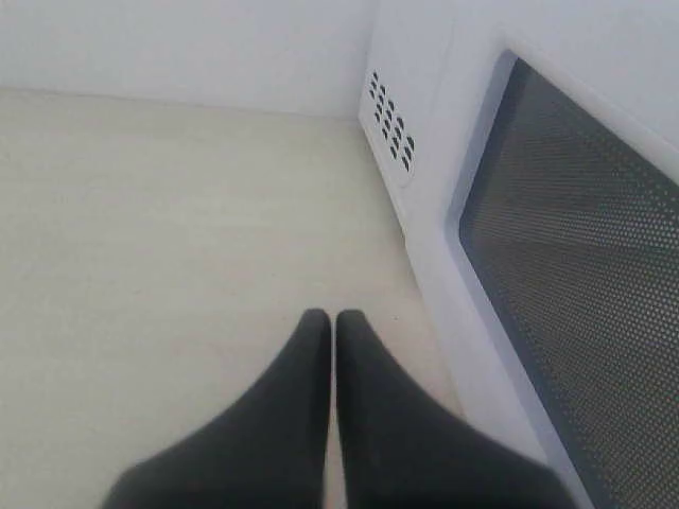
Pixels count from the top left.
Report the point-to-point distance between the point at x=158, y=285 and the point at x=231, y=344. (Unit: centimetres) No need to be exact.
8

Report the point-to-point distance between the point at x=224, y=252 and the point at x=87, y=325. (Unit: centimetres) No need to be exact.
12

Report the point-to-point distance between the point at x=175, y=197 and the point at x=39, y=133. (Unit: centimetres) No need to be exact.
19

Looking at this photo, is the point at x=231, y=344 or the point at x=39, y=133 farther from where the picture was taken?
point at x=39, y=133

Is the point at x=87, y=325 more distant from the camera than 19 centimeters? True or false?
True

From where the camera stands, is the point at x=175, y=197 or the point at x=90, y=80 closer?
point at x=175, y=197

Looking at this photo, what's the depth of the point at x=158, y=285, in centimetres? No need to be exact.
39

